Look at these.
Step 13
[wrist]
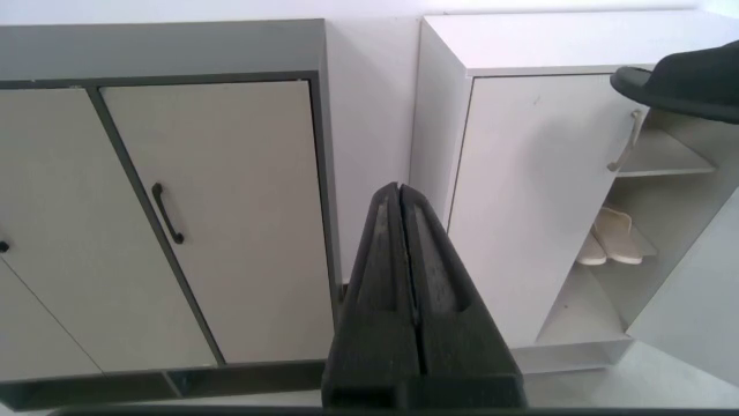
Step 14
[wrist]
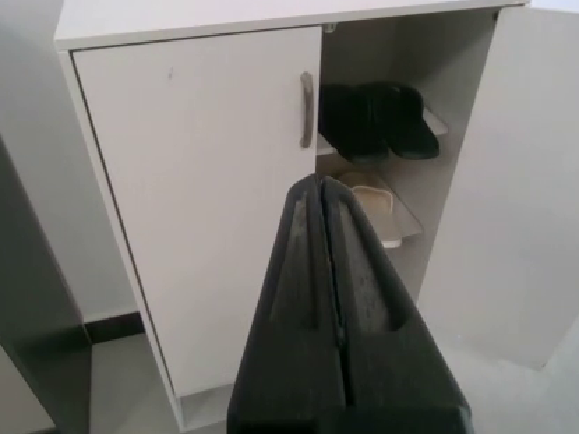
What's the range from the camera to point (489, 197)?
25.7 inches.
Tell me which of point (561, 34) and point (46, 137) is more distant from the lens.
Point (46, 137) lies farther out.
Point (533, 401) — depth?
About 37.8 inches from the camera.
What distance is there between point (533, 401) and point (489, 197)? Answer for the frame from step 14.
approx 21.9 inches
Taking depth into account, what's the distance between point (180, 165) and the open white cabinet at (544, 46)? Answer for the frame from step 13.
It's about 19.1 inches.
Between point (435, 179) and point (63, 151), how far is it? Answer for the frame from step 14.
I'd say 23.1 inches.
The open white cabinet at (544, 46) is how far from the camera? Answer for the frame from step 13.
About 19.1 inches from the camera.
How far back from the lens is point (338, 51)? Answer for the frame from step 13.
About 26.0 inches.
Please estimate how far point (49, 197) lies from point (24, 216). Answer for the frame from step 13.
Just about 2.4 inches.
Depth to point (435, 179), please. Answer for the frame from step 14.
I'd estimate 27.7 inches.
